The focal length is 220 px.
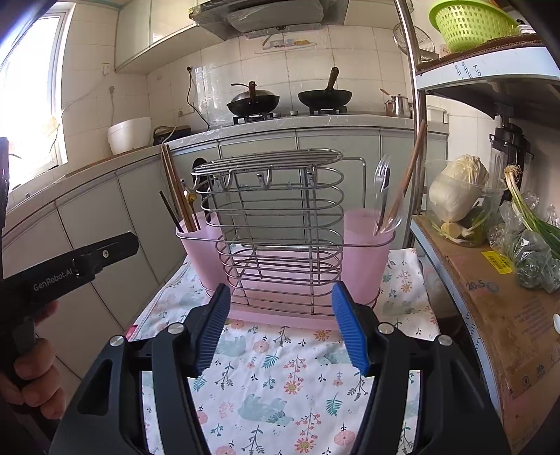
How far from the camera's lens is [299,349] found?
0.267m

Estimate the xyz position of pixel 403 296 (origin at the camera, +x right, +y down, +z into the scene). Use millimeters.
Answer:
(204, 110, 308)

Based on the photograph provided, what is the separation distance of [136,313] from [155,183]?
0.719 meters

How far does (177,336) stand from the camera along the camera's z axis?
0.068 meters

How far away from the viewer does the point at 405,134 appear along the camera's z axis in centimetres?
81.7

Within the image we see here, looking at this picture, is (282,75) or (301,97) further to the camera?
(282,75)

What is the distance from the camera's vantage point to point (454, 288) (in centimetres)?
29.4

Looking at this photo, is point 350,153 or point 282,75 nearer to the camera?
point 350,153

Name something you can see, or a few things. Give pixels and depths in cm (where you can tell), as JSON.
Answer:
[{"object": "cardboard sheet", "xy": [508, 315]}, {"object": "floral cloth", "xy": [280, 378], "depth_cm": 23.1}, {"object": "clear spoon", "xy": [395, 211]}, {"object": "wire utensil rack", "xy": [277, 228]}]

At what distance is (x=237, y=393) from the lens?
214 mm

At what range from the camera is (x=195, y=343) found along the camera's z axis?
70 mm

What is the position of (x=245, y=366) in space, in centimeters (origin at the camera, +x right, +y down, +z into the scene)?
(-4.8, 18.4, 25.1)

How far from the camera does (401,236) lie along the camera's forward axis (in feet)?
3.521

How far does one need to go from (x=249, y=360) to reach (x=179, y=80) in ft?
6.475

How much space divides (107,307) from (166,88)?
1.739 m

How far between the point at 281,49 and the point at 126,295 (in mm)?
1817

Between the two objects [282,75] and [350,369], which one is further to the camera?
[282,75]

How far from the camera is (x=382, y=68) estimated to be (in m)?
1.069
